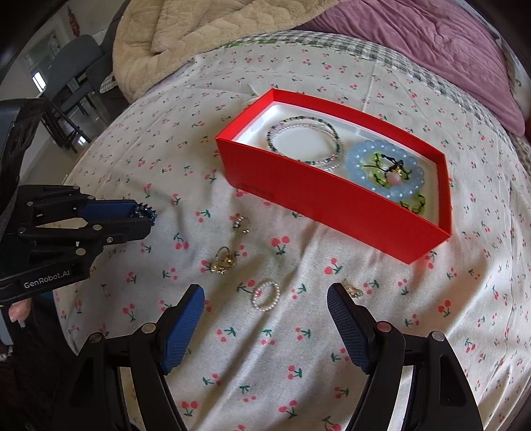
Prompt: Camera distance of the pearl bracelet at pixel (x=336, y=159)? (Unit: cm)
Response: 14.5cm.

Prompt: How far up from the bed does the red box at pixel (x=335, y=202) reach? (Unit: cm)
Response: 5.3cm.

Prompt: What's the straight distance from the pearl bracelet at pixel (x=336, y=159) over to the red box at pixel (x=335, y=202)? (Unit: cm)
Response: 4.0cm.

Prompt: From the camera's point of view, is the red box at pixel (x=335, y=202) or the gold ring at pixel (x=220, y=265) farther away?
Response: The gold ring.

